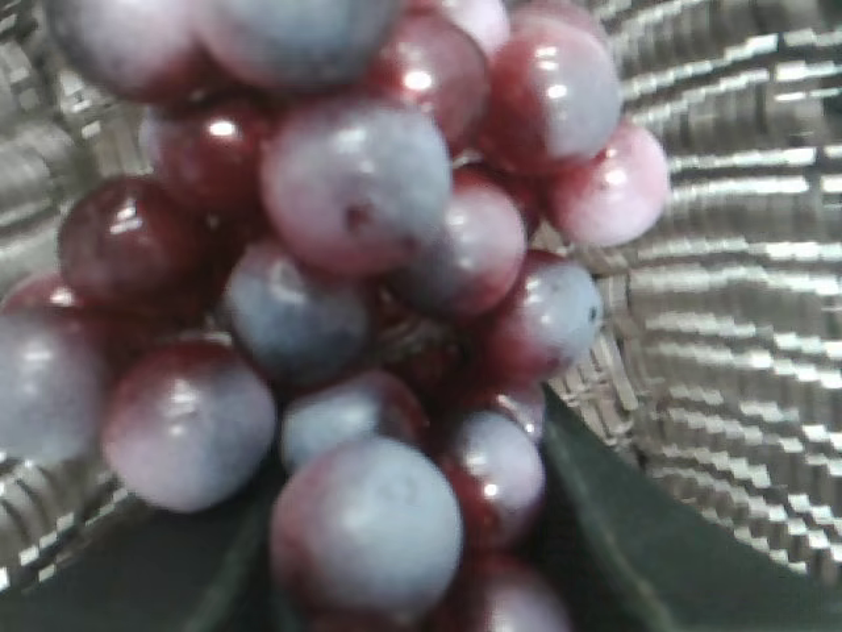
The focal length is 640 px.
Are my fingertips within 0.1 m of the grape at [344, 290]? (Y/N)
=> Y
